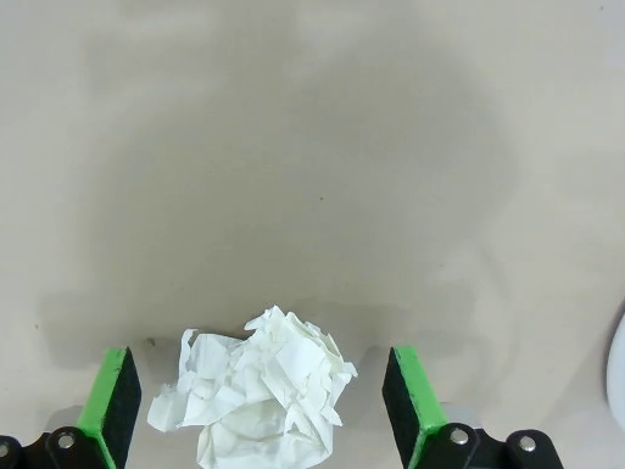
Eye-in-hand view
(1) How much distance separates the camera from the spot at pixel column 45, row 49?
Solution: 96 millimeters
(2) depth from camera for the spot at pixel column 230, row 377
Solution: 123 millimeters
(3) I'd like the distance from the camera to the spot at pixel column 331, row 367.
Solution: 124 millimeters
(4) what is the distance from camera to the spot at pixel column 492, row 417 minus the distance to the spot at pixel column 99, row 340
Solution: 42 millimeters
(5) Work out whether the spot at pixel column 260, row 17 or the spot at pixel column 486, row 213 is the more distant one.
Solution: the spot at pixel column 486, row 213
